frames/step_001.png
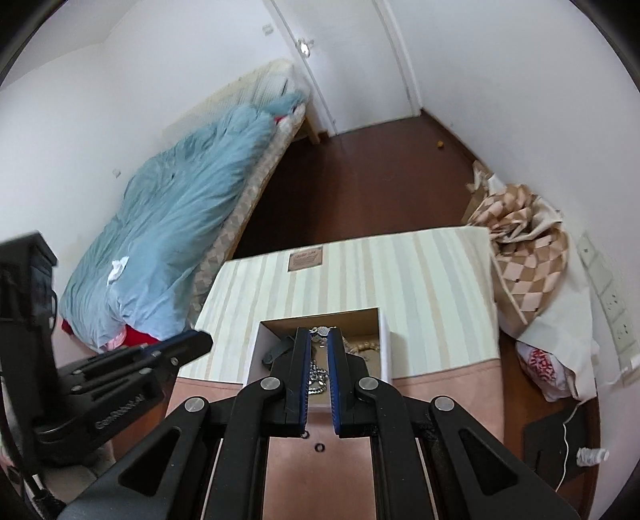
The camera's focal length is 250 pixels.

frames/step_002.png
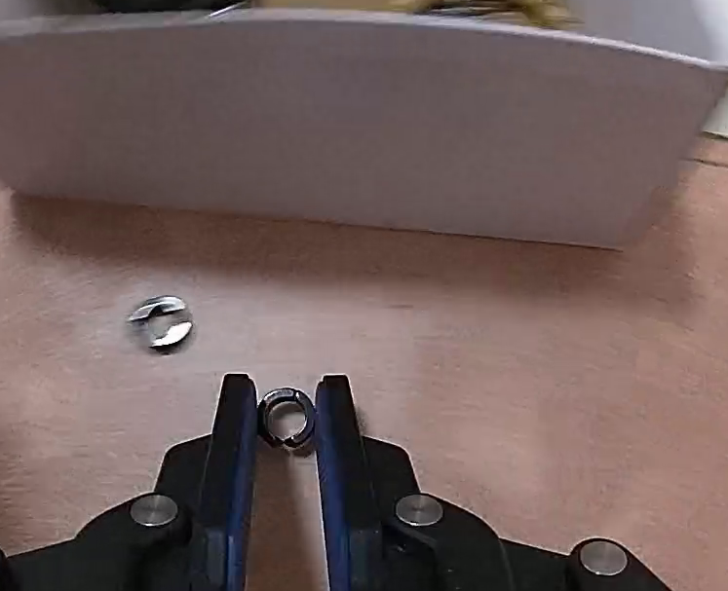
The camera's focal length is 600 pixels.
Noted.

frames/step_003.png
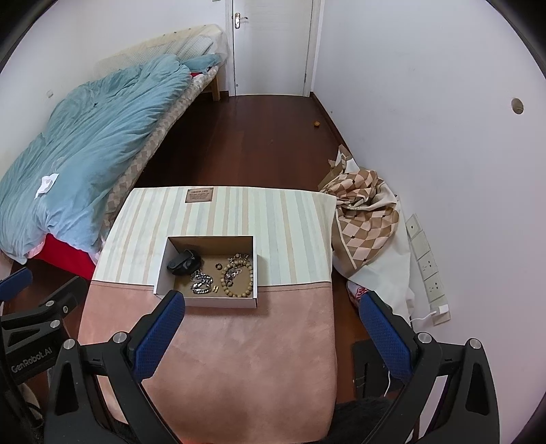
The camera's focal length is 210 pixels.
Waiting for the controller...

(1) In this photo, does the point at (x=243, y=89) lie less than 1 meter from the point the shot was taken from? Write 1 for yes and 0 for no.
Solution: 0
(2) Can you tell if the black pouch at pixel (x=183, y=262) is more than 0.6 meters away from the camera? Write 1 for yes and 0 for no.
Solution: 0
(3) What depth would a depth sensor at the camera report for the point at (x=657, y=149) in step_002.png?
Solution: It's 0.1 meters away.
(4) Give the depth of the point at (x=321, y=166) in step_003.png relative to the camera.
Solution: Estimated at 1.3 meters.
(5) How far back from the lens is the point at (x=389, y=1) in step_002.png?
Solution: The point at (x=389, y=1) in step_002.png sits about 0.2 meters away.
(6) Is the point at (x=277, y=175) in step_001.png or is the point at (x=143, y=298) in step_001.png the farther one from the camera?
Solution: The farther one is the point at (x=277, y=175) in step_001.png.
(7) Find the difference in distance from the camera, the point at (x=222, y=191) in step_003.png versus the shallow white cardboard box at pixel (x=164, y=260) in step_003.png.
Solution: Just about 0.2 meters.
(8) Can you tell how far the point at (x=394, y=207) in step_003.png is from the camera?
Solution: 0.7 meters or so.
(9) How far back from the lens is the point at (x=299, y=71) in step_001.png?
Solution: It's roughly 1.6 meters from the lens.
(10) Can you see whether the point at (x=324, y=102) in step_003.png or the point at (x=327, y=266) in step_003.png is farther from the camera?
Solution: The point at (x=324, y=102) in step_003.png, by depth.
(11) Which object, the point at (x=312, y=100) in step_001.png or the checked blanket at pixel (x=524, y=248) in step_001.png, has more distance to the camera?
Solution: I'd go with the point at (x=312, y=100) in step_001.png.
